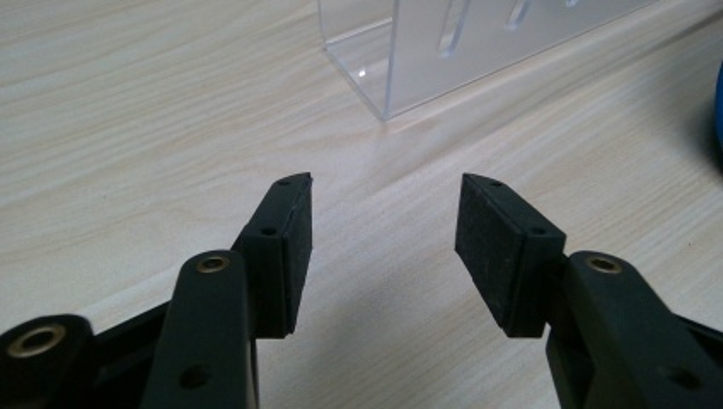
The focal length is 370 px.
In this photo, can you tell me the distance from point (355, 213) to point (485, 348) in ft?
0.229

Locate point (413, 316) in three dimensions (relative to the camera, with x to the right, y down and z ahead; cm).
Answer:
(1.9, 4.0, 13.3)

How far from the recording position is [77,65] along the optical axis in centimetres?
19.6

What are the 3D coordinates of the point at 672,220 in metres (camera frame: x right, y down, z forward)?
(0.131, 0.007, 0.154)

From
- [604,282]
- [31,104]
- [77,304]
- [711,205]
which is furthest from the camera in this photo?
[31,104]

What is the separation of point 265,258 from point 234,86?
0.141 m

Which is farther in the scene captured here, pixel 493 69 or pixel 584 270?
pixel 493 69

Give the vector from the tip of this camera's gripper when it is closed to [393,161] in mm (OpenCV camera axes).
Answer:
(4, -22, 56)

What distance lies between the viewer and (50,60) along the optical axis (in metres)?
0.198

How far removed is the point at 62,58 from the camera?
19.8 cm

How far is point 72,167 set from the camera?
0.535ft

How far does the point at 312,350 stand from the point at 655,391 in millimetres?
101

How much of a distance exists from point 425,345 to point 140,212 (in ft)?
0.410

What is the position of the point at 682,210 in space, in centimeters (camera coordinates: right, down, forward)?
(13.7, 0.2, 15.7)

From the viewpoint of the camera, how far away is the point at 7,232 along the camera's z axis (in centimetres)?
14.7

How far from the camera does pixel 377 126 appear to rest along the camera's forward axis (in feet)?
0.583

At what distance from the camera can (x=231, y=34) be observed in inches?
8.26

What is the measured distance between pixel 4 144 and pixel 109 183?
0.194 feet

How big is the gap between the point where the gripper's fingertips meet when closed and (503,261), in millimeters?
38

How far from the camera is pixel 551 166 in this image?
0.167 metres

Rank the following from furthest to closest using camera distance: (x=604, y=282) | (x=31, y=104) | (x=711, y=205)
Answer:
(x=31, y=104) → (x=711, y=205) → (x=604, y=282)

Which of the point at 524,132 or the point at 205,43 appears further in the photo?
the point at 205,43

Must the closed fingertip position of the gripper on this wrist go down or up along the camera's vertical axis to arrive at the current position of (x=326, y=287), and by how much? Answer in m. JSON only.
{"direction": "down", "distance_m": 0.029}

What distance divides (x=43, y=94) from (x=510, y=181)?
0.759ft

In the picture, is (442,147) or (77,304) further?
(442,147)

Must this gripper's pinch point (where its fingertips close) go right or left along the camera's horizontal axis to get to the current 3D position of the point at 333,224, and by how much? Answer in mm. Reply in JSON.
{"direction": "left", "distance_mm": 21}

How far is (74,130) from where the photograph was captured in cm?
17.4
